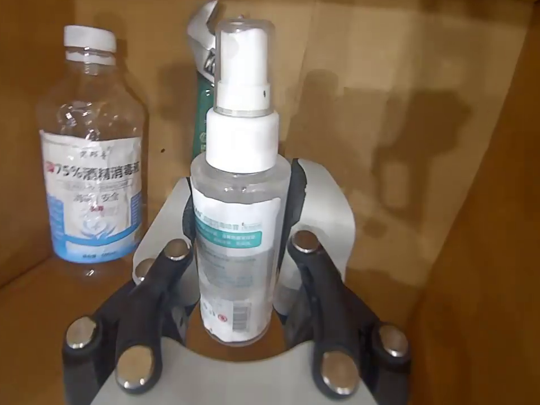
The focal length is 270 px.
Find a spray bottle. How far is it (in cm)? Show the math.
Location: (239, 181)
Edge pixels: (191, 181), (288, 181)
Size in pixels = 288 - 191 = 97 px
True size ~ 3.7 cm
Depth = focal length * true size / size in pixels = 270 * 3.7 / 97 = 10.3 cm
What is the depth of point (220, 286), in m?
0.11
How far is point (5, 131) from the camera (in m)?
0.16
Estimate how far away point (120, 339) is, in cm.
6.3
